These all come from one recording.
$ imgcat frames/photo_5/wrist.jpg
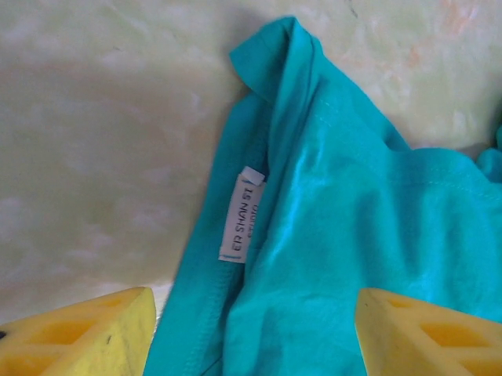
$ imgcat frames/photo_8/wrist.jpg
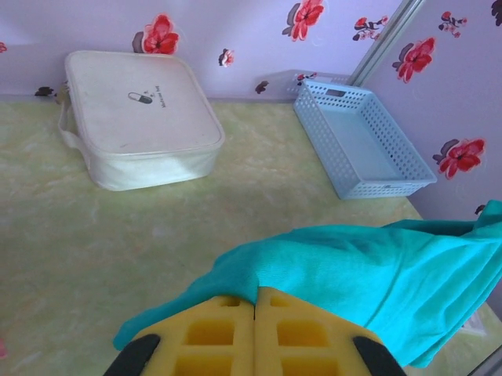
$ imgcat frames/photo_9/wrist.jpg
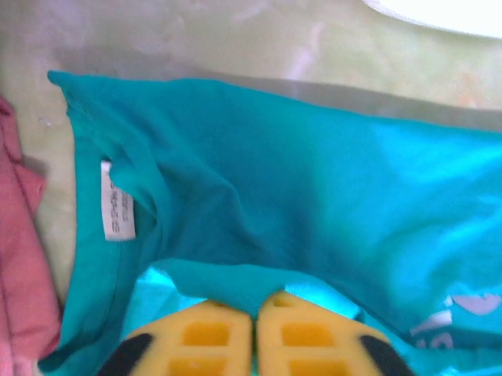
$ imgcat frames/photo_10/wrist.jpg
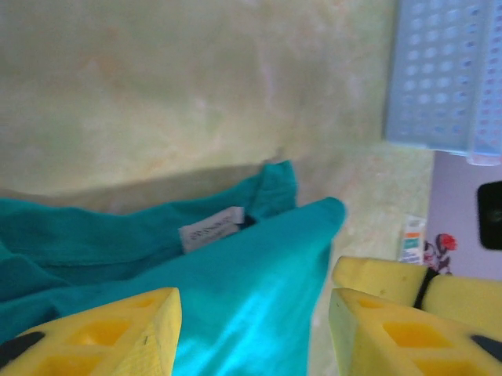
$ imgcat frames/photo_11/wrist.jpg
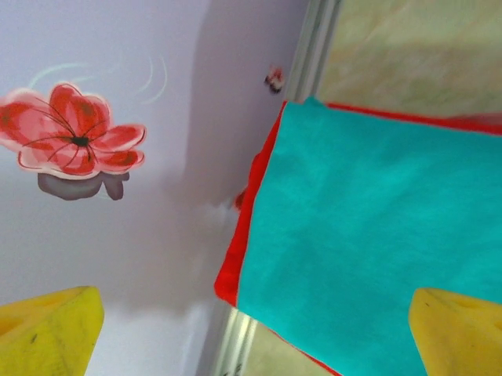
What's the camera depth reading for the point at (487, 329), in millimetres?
66 mm
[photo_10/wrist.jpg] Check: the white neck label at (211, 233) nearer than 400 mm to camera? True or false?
True
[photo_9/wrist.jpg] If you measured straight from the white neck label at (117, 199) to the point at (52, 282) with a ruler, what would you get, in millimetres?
59 mm
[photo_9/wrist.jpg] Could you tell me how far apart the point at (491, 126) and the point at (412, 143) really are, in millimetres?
65 mm
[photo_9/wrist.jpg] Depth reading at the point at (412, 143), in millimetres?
164 mm
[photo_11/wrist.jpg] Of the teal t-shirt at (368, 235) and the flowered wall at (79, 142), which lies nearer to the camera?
The teal t-shirt
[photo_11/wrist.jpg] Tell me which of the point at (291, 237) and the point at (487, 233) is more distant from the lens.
The point at (291, 237)
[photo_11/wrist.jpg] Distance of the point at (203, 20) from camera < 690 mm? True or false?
True
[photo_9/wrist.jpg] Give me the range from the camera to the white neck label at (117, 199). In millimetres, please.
163 mm
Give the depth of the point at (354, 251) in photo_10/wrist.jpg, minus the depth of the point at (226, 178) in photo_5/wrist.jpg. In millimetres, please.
186 mm
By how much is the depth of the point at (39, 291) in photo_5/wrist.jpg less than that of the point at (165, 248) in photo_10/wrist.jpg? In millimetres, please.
44 mm
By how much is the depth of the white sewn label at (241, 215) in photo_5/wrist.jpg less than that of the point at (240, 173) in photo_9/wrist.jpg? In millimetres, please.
26 mm
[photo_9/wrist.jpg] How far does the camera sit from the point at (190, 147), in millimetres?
155 mm
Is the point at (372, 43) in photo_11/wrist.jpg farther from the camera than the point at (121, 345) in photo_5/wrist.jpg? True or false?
True
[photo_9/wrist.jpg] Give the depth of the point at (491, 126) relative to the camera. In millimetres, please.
185 mm
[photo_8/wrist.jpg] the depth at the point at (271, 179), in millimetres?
652 mm
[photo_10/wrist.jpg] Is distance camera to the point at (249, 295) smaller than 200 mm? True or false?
True
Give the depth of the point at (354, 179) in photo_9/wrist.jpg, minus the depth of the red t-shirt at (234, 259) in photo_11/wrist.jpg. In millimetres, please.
-102 mm
